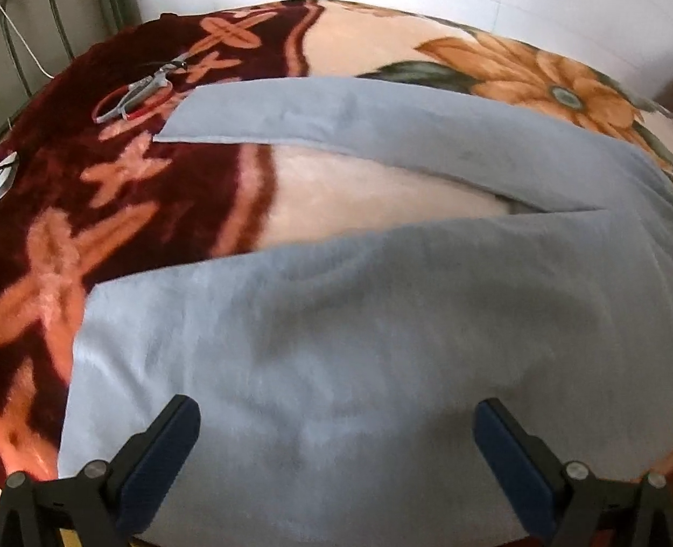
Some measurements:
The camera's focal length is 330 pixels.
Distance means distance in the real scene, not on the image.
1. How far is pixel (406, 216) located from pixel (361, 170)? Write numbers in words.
fifty-three millimetres
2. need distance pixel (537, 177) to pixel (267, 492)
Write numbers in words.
two hundred eighty-six millimetres
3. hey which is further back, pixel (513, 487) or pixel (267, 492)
pixel (267, 492)
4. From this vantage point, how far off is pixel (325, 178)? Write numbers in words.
two hundred twenty-two millimetres
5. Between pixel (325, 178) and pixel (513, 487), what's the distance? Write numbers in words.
two hundred six millimetres
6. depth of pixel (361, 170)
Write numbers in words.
two hundred twenty-seven millimetres
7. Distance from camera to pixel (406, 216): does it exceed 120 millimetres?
yes
